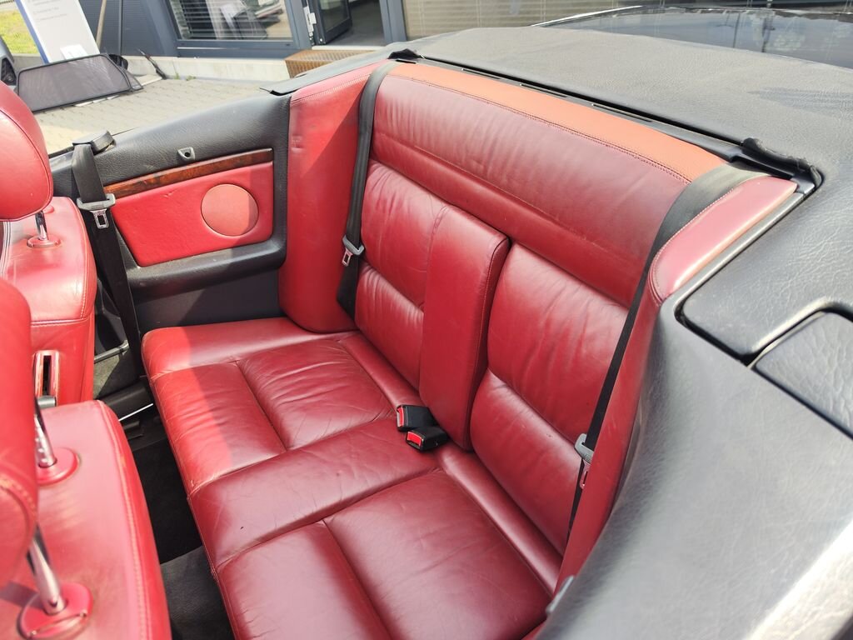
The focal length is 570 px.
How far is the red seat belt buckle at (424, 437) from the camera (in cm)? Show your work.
Edge pixels: (407, 442), (448, 435)
Physical span ≈ 8.5 cm
Span in the image = √((448 - 407)² + (442 - 435)²) = 42 px
Distance from the camera = focal length × physical span / span in the image = 570 × 8.5 / 42 = 115.4 cm
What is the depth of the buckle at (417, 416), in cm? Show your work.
Edge pixels: (396, 420), (436, 420)
Physical span ≈ 8.4 cm
Span in the image = 436 - 396 = 40 px
Distance from the camera = focal length × physical span / span in the image = 570 × 8.4 / 40 = 119.7 cm
